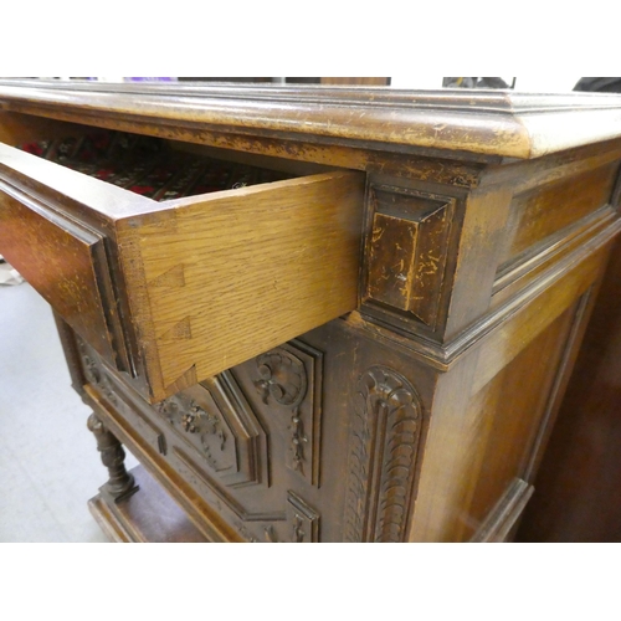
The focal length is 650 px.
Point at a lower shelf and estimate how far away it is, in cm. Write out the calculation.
Pixel: (144, 516)
Edges: (88, 502), (206, 539)
Span in the image = √((206 - 88)² + (539 - 502)²) = 124 px
True span ≈ 30.2 cm
Distance = focal length × true span / span in the image = 650 × 30.2 / 124 = 158.3 cm
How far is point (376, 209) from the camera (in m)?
0.69
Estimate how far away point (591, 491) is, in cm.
125.8
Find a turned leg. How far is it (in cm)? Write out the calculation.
Pixel: (112, 461)
Edges: (95, 414), (126, 497)
Span in the image = √((126 - 95)² + (497 - 414)²) = 89 px
True span ≈ 22.1 cm
Distance = focal length × true span / span in the image = 650 × 22.1 / 89 = 161.4 cm
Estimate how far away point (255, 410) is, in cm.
94.2
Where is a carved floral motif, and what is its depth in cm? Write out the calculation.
Pixel: (195, 422)
Edges: (165, 399), (225, 446)
Span in the image = √((225 - 165)² + (446 - 399)²) = 76 px
True span ≈ 12.4 cm
Distance = focal length × true span / span in the image = 650 × 12.4 / 76 = 106.1 cm
